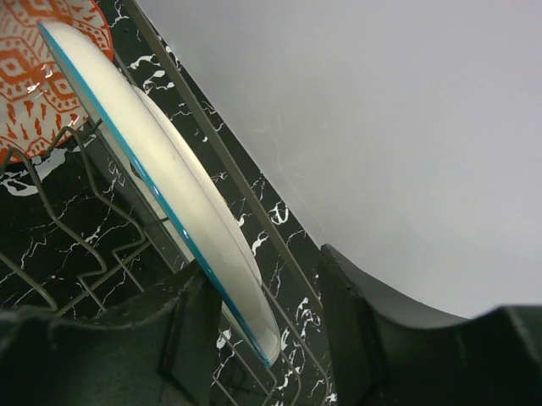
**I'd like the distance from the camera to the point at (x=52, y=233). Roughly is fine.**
About 0.24 m

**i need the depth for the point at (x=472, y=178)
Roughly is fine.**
About 0.30 m

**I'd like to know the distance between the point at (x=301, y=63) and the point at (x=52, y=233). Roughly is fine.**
About 0.25 m

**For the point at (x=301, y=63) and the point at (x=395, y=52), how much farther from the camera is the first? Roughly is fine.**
About 0.04 m

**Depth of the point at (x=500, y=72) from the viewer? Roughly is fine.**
About 0.24 m

